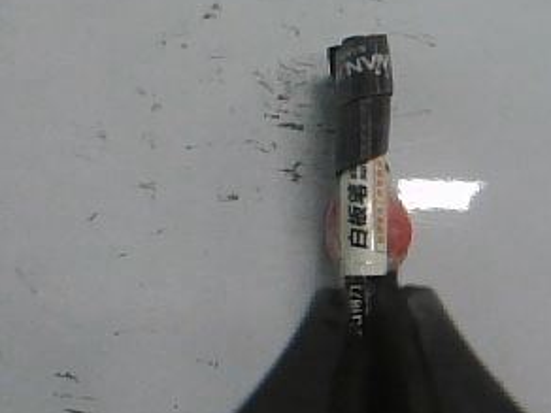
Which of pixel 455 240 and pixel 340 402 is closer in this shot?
pixel 340 402

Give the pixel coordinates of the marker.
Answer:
(365,176)

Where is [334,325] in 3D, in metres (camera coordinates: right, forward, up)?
(0.007, 0.112, -0.014)

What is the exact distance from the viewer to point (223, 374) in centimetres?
33.2

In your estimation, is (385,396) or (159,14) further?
(159,14)

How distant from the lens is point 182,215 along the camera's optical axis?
33.3 cm

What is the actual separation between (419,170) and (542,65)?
0.060 metres

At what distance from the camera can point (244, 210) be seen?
33.2cm

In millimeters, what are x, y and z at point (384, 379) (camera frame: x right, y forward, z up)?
(13, 110, -20)

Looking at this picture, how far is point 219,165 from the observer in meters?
0.332

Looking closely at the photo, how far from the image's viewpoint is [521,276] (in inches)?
12.77

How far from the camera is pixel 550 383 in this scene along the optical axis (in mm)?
323

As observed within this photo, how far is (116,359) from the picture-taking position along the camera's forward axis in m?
0.335

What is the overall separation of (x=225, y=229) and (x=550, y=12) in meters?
0.142

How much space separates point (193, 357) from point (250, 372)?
0.067 ft

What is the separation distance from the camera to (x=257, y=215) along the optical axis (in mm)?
331

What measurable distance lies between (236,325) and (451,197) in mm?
88
